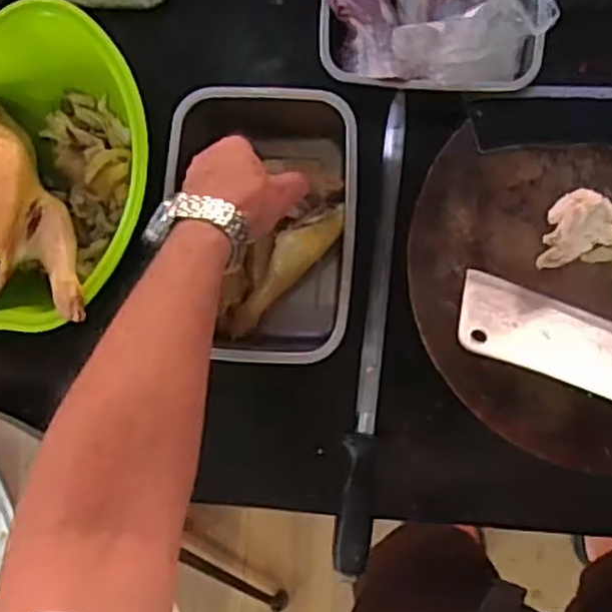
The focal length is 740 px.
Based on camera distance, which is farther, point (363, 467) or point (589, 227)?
point (363, 467)

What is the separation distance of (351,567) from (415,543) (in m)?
0.191

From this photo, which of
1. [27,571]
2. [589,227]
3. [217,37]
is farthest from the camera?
[217,37]

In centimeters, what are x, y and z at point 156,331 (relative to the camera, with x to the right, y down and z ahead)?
(-8.5, 1.3, 43.8)

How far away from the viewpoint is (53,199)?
627 mm

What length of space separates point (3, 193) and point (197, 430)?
270 millimetres

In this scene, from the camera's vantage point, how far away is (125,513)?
37.8 cm

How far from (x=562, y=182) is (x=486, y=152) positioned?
67 mm

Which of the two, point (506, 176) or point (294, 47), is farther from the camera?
point (294, 47)

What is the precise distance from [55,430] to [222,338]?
255 millimetres

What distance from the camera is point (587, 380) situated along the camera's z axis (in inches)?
21.59

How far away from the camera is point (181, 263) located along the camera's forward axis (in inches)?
18.45

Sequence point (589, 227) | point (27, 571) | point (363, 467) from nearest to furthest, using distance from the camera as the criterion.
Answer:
point (27, 571), point (589, 227), point (363, 467)

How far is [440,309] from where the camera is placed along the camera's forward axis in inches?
23.65

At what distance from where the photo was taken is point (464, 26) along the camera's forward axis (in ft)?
1.814

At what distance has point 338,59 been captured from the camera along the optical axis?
60.7 cm

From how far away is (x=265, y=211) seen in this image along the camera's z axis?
0.543 metres

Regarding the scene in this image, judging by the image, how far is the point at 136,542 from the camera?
0.372 m

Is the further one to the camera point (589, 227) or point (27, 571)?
point (589, 227)

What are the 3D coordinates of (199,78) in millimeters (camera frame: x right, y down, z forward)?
(-103, -226, 729)

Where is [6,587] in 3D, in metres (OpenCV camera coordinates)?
(-0.131, 0.124, 0.350)

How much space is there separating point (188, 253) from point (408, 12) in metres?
0.300

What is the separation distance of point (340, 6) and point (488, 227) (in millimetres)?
220
